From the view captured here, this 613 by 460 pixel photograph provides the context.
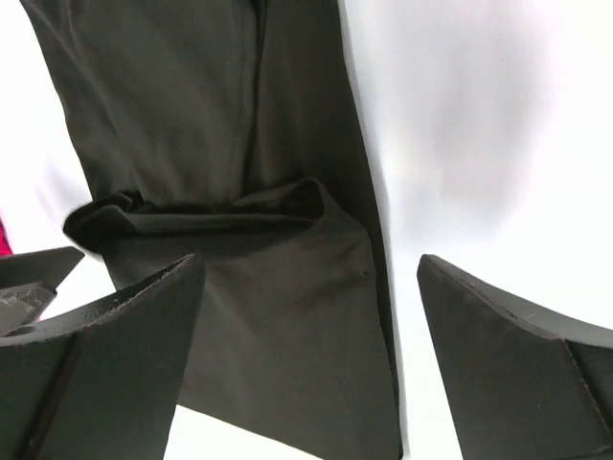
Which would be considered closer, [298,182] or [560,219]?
[560,219]

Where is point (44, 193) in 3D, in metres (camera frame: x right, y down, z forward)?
(-0.251, -0.037, 0.350)

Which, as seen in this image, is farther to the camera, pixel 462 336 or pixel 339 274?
pixel 339 274

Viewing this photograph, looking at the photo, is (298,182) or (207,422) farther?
(207,422)

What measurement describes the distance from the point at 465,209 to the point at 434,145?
34 mm

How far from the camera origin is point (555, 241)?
16.2 centimetres

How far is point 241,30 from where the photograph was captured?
0.650ft

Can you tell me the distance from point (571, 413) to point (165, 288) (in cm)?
9.3

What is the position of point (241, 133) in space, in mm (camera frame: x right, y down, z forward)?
(-40, -57, 215)

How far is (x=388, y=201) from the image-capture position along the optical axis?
0.633ft

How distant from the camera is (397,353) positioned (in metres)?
0.22

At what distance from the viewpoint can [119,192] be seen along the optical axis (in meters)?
0.29

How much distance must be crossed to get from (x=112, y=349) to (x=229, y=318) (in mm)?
193

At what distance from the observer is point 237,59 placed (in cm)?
20.5

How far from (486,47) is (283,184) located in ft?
0.38

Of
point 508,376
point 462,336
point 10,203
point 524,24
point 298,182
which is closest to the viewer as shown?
point 508,376

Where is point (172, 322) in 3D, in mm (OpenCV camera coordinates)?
(-40, 26, 108)

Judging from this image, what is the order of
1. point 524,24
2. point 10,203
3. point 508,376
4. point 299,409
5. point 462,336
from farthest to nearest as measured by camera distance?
point 10,203 > point 299,409 > point 524,24 > point 462,336 > point 508,376

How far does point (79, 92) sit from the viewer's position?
27.9 cm

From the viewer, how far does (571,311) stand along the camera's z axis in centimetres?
16.7

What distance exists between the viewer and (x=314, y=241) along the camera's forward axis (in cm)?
20.9

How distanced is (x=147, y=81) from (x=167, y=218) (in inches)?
3.56

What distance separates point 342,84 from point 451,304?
118 mm
